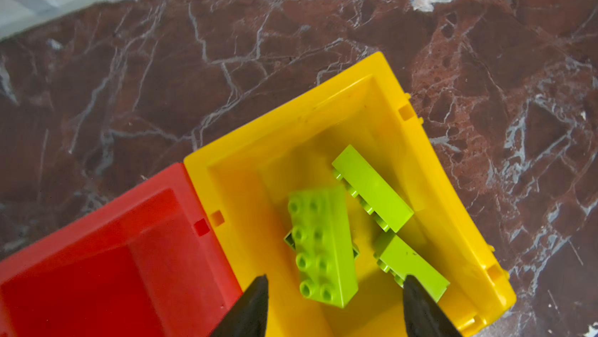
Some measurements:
Q1. How much more forward travel do the fingers need to be level with the red container near (105, 274)?
1: 0.03 m 2: 0.06 m
A1. 2

Q2. How far are the fingers' ends from the lime green lego near (324, 244)?
1: 0.03 m 2: 0.06 m
A2. 2

Q3. How far left or right should I steer the arm to line up with the red container near (105, 274)?
1: 0.17 m to the left 2: 0.17 m to the right
A3. 1

